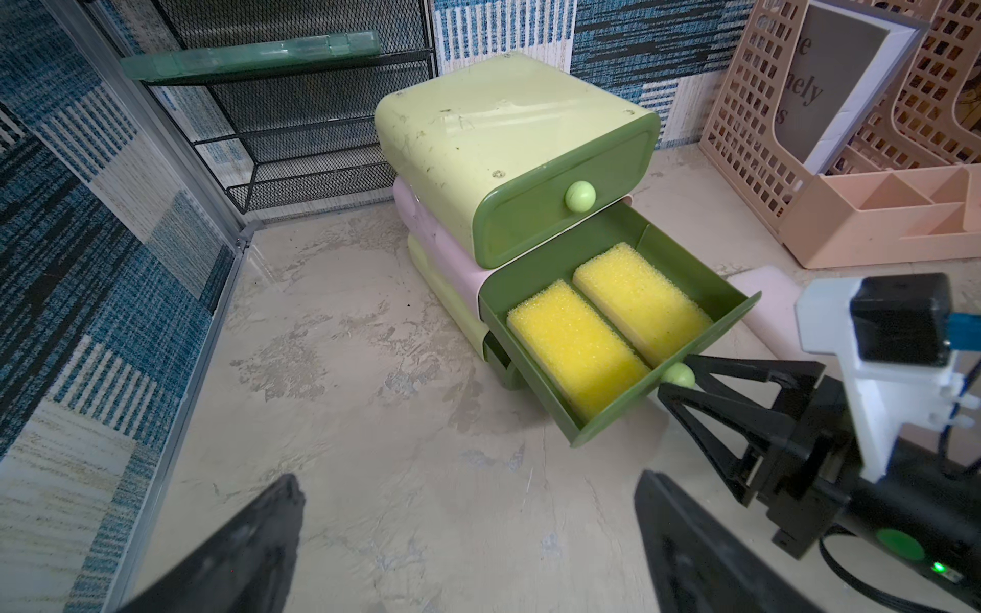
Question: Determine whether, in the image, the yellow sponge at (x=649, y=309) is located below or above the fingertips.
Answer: above

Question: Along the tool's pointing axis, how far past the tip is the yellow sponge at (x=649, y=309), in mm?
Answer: 225

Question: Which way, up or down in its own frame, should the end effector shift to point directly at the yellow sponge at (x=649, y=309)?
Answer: down

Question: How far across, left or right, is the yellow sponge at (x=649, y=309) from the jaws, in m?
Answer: right 0.166

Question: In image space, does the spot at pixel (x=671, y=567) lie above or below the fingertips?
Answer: below

